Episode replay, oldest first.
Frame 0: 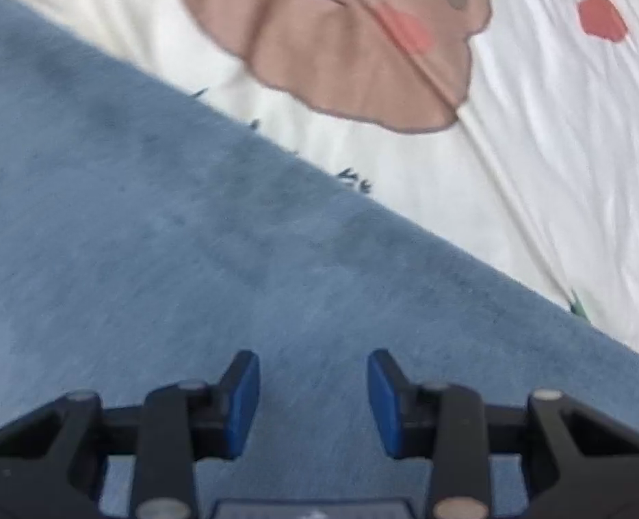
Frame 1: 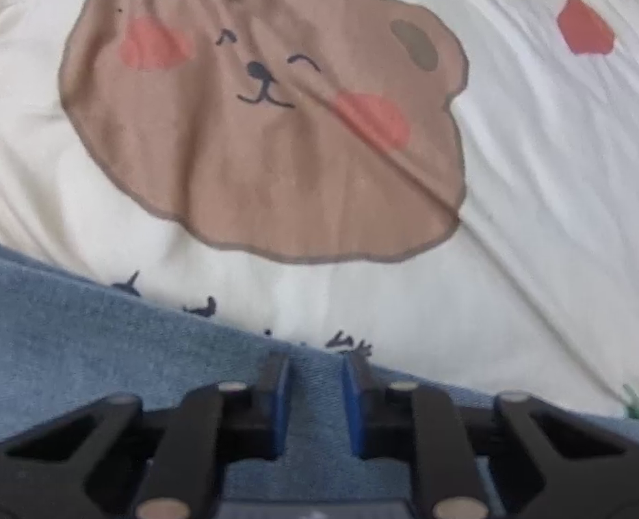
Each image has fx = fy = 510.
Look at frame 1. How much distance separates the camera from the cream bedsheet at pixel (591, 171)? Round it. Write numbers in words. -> twenty-seven centimetres
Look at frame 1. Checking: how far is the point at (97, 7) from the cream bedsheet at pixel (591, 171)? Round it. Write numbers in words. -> thirty centimetres
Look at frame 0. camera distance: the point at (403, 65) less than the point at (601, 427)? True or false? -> false
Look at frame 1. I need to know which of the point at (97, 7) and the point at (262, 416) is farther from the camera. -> the point at (97, 7)
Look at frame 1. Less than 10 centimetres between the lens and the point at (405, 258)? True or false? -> false
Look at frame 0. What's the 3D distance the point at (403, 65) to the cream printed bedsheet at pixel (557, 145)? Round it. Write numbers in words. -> twelve centimetres
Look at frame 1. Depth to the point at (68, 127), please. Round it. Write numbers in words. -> twenty centimetres
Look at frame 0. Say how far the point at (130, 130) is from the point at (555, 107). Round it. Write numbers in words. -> twenty-seven centimetres
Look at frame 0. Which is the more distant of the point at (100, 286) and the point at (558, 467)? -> the point at (100, 286)
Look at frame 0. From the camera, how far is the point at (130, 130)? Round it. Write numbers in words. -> nineteen centimetres
